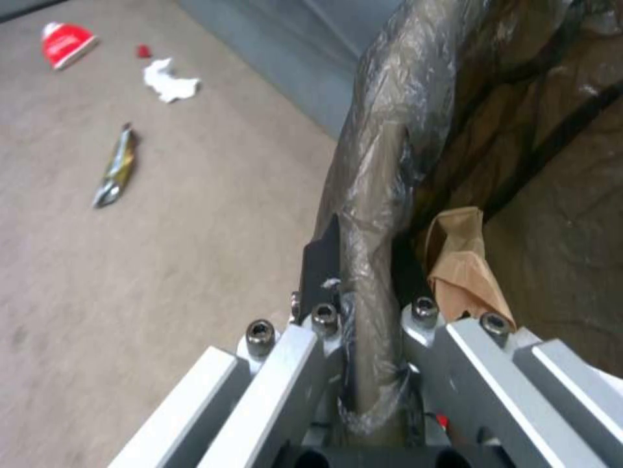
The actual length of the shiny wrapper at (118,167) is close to 187 millimeters.
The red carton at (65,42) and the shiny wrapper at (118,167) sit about 597 millimeters from each other.
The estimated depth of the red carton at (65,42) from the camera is 1045 millimeters.
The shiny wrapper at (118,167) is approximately 56 millimeters in width.
